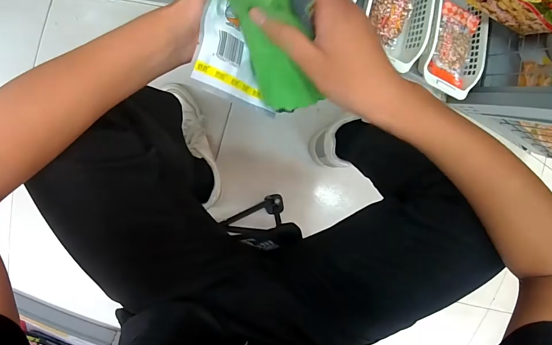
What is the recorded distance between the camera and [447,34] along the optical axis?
2.100 ft

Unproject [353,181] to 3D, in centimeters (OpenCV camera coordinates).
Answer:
(19.5, 2.1, 86.9)

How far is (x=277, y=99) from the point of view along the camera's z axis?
312 mm

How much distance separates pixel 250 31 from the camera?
27.6 centimetres

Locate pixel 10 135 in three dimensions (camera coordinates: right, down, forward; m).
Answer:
(-0.185, -0.030, 0.196)

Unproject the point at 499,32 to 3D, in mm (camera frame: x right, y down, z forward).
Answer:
(567, -340, 684)

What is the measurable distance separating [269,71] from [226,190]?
0.531m

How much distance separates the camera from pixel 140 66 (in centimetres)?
26.1

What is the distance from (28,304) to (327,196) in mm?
810

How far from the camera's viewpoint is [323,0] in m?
0.234

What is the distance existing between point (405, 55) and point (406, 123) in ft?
1.546

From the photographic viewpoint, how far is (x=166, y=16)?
266mm

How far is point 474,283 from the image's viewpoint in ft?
1.115

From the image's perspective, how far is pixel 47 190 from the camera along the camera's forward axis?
30.3cm

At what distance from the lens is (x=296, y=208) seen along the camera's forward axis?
0.814 metres
